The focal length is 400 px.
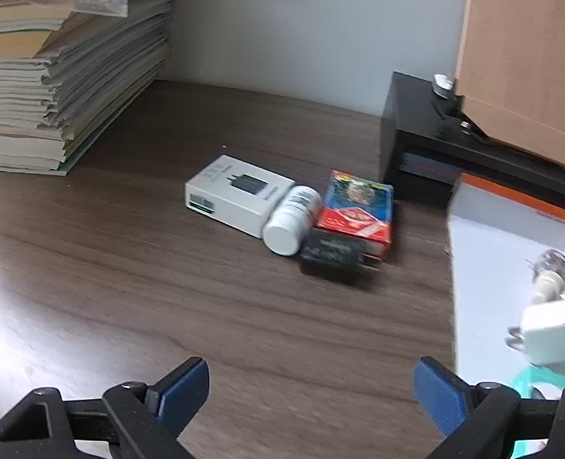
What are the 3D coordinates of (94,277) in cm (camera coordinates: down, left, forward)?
(3.3, 14.3, 28.0)

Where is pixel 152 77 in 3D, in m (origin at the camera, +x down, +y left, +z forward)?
(-0.229, 0.195, 0.549)

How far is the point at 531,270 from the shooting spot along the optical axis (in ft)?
1.09

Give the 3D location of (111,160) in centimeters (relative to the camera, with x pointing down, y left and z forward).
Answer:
(-7.6, 18.3, 40.0)

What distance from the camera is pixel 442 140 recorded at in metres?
0.35

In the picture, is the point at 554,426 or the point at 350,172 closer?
the point at 554,426

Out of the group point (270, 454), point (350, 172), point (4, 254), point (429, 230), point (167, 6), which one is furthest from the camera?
point (167, 6)

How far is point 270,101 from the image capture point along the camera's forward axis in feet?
1.79

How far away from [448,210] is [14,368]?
1.342ft

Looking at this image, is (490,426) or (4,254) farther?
(4,254)

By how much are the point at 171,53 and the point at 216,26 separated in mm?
86

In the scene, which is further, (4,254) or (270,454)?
(4,254)

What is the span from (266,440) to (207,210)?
197mm

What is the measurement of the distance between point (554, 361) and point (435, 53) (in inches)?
16.49

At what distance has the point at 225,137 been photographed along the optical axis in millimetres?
455

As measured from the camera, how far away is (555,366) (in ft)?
0.82

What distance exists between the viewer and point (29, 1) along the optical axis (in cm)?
25.0

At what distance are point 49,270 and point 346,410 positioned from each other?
245 millimetres

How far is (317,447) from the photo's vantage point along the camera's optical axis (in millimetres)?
203

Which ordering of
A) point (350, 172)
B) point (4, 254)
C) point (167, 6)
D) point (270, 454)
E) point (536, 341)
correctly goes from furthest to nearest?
point (167, 6)
point (350, 172)
point (4, 254)
point (536, 341)
point (270, 454)

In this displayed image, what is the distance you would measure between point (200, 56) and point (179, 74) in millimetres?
47

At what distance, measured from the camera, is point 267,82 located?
1.868ft

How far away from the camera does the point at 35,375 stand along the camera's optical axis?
8.37 inches
